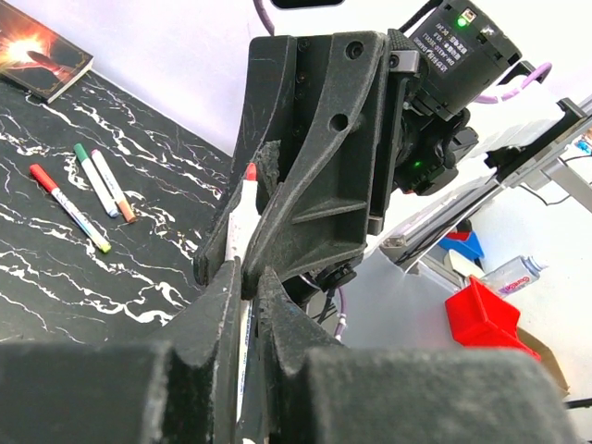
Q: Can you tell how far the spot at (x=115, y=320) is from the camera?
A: 0.408 m.
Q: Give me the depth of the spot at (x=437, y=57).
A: 0.243 m.
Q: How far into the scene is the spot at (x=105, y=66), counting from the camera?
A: 0.663 m.
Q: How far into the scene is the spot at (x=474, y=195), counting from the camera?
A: 0.770 m.
